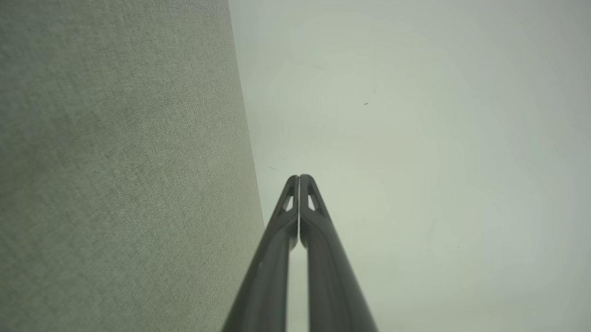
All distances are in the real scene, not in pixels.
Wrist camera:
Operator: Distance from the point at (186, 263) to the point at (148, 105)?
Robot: about 16 centimetres
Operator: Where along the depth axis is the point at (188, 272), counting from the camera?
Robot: about 23 centimetres
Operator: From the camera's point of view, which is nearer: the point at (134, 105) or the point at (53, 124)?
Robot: the point at (53, 124)
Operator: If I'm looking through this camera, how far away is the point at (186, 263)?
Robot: about 23 centimetres
